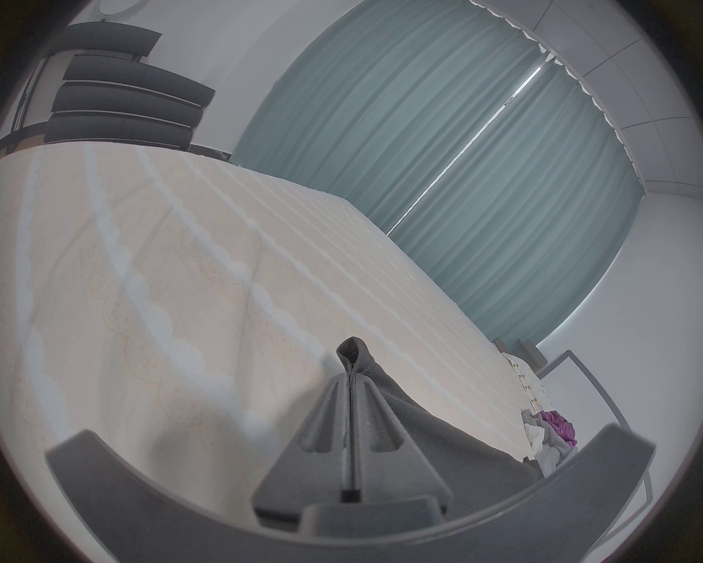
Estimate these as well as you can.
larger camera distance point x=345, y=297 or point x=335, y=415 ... Point x=345, y=297.
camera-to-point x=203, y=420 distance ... 63 millimeters.
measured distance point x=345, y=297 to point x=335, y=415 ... 186 millimeters.
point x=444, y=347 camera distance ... 364 millimeters.
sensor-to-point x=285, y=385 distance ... 109 millimeters.
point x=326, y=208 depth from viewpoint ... 584 millimeters.
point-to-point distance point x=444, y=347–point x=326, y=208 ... 514 millimeters.
